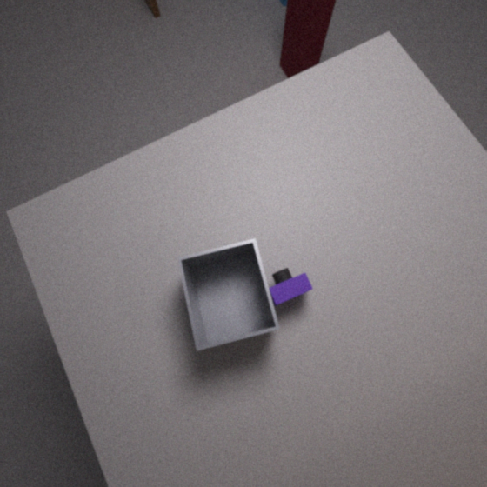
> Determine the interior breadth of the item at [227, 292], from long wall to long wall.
5.8 in
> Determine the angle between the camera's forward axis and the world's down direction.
14°
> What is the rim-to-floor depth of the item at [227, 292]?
5.0 in
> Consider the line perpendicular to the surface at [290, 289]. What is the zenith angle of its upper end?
0°
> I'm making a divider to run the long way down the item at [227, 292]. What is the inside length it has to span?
6.6 in
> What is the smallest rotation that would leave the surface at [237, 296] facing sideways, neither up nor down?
90°
